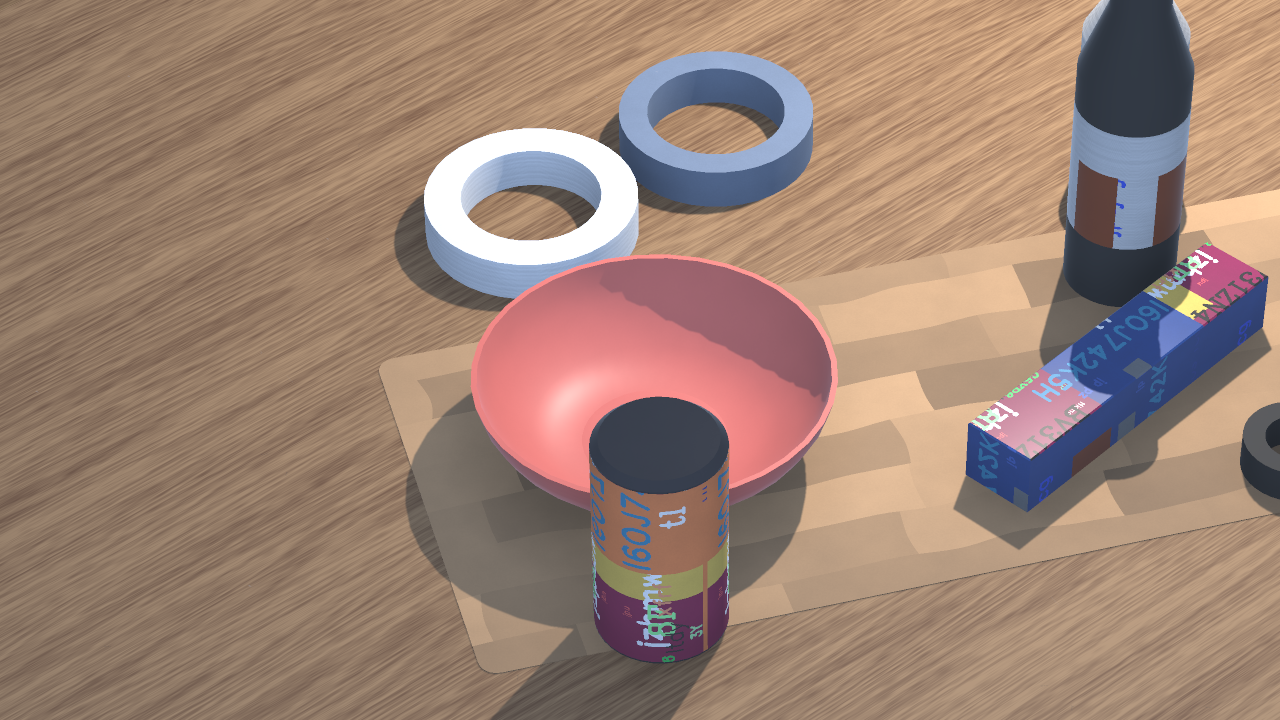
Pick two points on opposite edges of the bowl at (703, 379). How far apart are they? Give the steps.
True span ≈ 18.5 cm
Endpoints: (471, 388), (837, 374)
Span in the image = √((837 - 471)² + (388 - 374)²) = 366 px
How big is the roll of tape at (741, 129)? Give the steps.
True span ≈ 10.6 cm
Endpoints: (619, 129), (812, 129)
Span in the image = 812 - 619 = 193 px
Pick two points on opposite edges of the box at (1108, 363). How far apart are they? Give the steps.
True span ≈ 5.3 cm
Endpoints: (1085, 334), (1148, 415)
Span in the image = √((1148 - 1085)² + (415 - 334)²) = 103 px
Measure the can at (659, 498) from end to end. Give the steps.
True span ≈ 13.2 cm
Endpoints: (659, 397), (659, 662)
Span in the image = 662 - 397 = 265 px
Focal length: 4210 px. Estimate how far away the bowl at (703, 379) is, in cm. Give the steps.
Depth = focal length · true span / span in the image = 4210 · 18.5 / 366 = 212.8 cm
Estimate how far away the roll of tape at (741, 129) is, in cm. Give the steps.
Depth = focal length · true span / span in the image = 4210 · 10.6 / 193 = 231.2 cm
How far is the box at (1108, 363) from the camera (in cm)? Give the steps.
Depth = focal length · true span / span in the image = 4210 · 5.3 / 103 = 216.6 cm
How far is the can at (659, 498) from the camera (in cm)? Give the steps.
Depth = focal length · true span / span in the image = 4210 · 13.2 / 265 = 209.7 cm
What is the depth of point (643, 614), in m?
2.010
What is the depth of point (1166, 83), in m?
2.134
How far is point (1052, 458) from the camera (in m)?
2.103
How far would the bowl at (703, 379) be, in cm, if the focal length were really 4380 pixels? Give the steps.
Depth = focal length · true span / span in the image = 4380 · 18.5 / 366 = 221.4 cm
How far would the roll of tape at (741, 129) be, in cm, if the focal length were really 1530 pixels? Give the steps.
Depth = focal length · true span / span in the image = 1530 · 10.6 / 193 = 84.0 cm
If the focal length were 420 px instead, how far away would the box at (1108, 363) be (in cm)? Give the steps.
Depth = focal length · true span / span in the image = 420 · 5.3 / 103 = 21.6 cm
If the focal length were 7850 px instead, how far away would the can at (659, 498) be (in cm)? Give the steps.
Depth = focal length · true span / span in the image = 7850 · 13.2 / 265 = 391.0 cm
